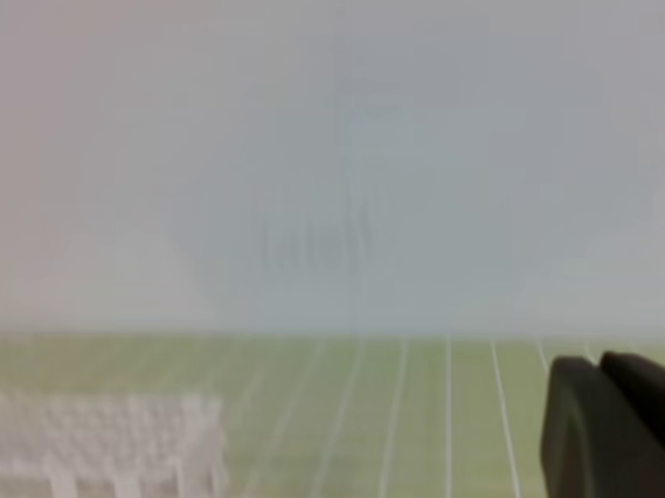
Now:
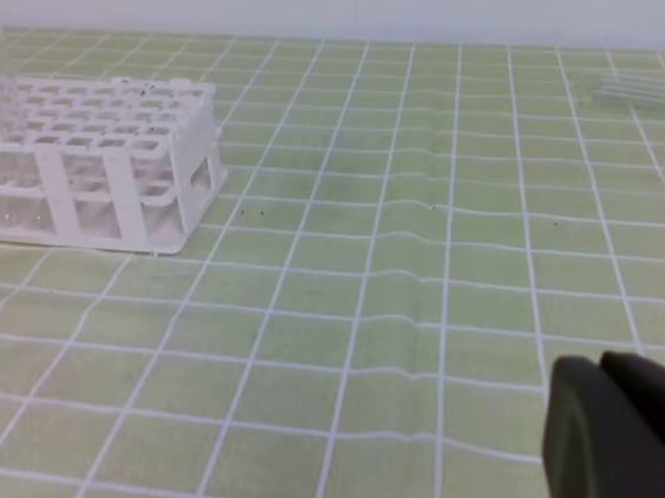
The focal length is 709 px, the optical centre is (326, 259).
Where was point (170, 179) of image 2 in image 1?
[174, 494]
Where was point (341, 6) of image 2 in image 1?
[337, 310]
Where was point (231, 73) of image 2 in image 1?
[237, 375]
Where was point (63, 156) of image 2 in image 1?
[77, 480]
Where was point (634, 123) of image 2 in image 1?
hidden
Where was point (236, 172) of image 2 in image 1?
[238, 475]
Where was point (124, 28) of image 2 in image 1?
[140, 335]
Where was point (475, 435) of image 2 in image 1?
out of view
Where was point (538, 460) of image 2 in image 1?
out of view
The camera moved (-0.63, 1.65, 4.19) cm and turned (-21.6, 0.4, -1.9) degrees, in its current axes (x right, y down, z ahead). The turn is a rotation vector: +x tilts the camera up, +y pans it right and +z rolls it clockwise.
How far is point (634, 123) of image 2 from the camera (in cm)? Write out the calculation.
Match in image 1: hidden, so can't triangulate
Depth ≈ 55.9 cm
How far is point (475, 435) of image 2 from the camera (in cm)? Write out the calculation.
Match in image 1: out of view, so can't triangulate
Depth ≈ 30.6 cm
